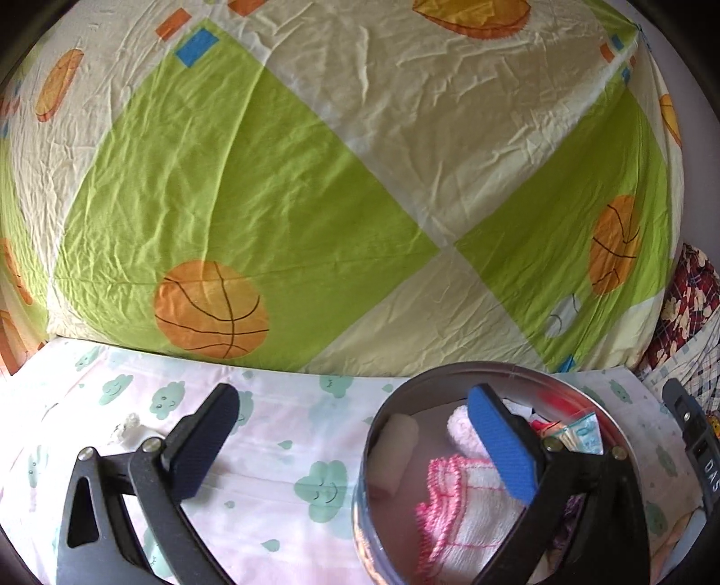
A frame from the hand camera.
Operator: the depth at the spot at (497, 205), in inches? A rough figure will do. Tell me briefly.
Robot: The z-distance from the camera to the spot at (497, 205) is 9 in.
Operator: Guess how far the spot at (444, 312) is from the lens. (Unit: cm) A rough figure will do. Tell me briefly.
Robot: The range from the camera to the spot at (444, 312) is 31 cm.
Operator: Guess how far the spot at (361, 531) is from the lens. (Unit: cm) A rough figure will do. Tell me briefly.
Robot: Along the camera's viewing axis, the spot at (361, 531) is 13 cm out.
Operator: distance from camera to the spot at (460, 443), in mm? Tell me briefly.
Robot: The camera is separated from the spot at (460, 443) by 194 mm.
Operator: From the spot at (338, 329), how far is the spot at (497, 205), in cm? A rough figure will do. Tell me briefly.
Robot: The distance separating the spot at (338, 329) and the spot at (497, 205) is roughly 22 cm.
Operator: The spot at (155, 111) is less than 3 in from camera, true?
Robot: no
